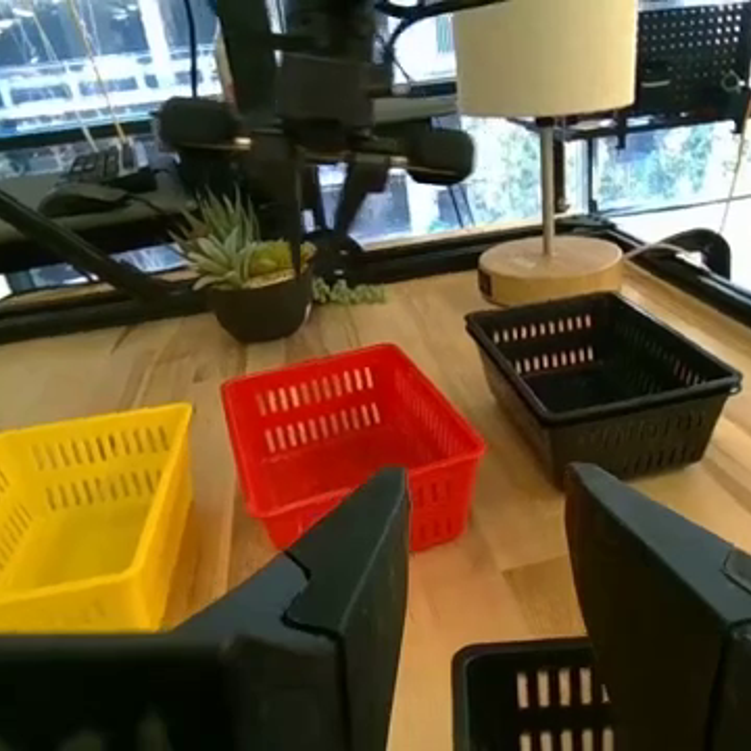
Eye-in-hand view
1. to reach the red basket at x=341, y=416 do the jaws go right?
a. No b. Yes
a
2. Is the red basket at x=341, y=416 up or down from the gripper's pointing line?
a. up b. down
b
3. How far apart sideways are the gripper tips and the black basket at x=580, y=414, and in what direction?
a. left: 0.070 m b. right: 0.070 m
b
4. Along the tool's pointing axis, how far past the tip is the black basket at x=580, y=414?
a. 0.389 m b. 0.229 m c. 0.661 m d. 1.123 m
b
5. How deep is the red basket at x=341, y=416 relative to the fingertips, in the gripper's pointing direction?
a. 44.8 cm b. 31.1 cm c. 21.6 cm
b
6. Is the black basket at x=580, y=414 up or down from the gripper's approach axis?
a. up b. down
b
